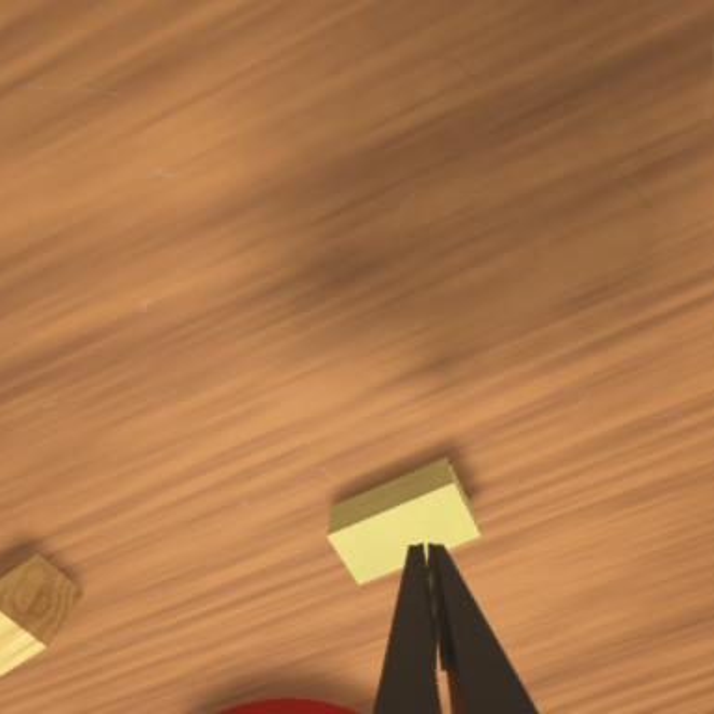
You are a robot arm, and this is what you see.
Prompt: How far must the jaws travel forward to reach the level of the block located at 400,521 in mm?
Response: 33 mm

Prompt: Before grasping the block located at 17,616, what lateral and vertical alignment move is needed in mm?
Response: 131 mm left, 47 mm down

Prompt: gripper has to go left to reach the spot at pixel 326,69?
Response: Yes

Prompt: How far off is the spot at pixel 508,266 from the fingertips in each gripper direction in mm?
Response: 28 mm right, 64 mm up, 49 mm forward

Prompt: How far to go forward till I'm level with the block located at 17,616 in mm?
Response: 25 mm

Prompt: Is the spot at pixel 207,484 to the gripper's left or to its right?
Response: Left

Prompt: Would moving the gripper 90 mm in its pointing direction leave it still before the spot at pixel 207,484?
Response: No

